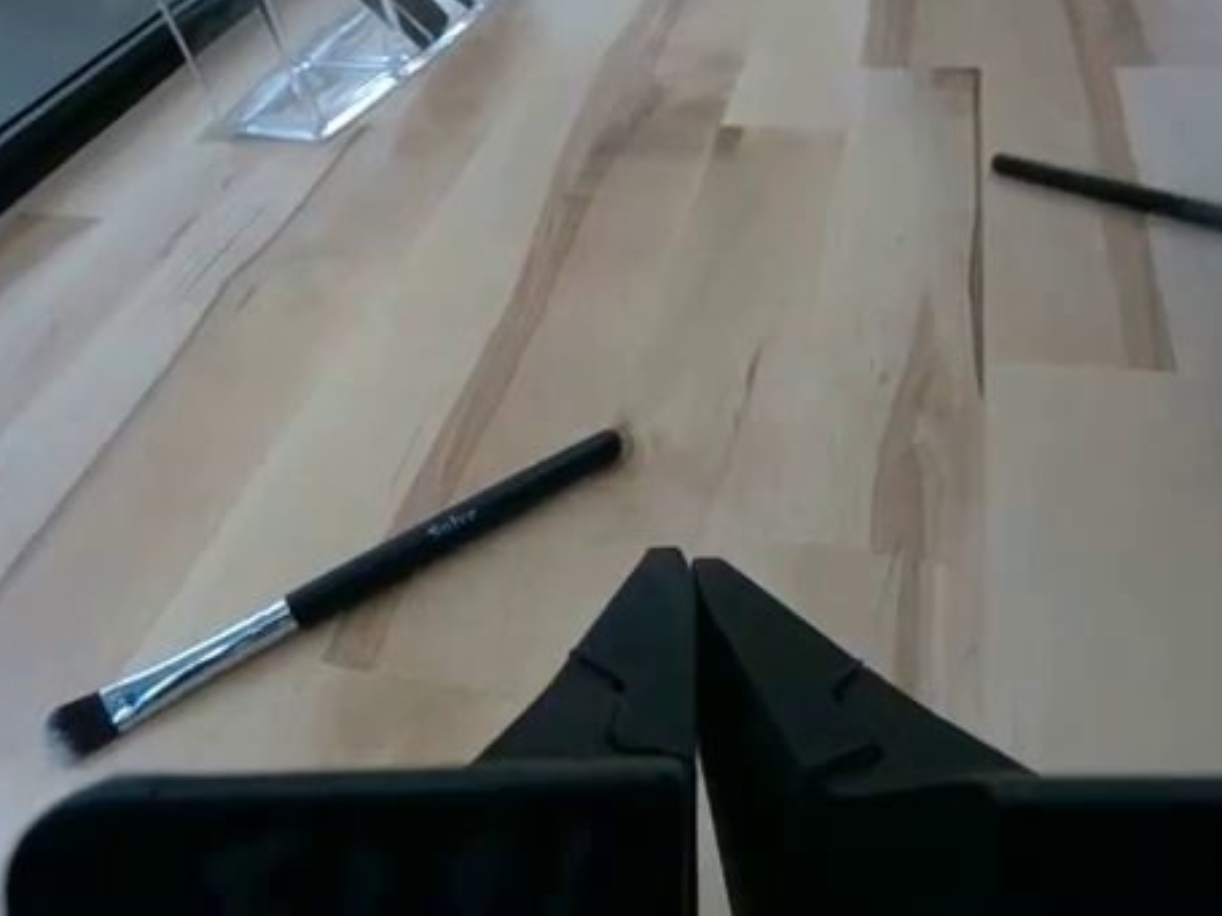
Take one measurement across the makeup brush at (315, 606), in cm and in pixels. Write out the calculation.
True span ≈ 13.4 cm
Edges: (55, 740), (624, 449)
Span in the image = sqrt((624 - 55)^2 + (740 - 449)^2) = 639 px
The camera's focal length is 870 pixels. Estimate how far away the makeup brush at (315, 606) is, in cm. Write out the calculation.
Depth = focal length * true span / span in the image = 870 * 13.4 / 639 = 18.2 cm
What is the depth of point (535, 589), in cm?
18.9
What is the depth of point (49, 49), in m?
2.825
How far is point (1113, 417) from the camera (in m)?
0.200
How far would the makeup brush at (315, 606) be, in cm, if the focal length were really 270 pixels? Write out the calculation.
Depth = focal length * true span / span in the image = 270 * 13.4 / 639 = 5.7 cm
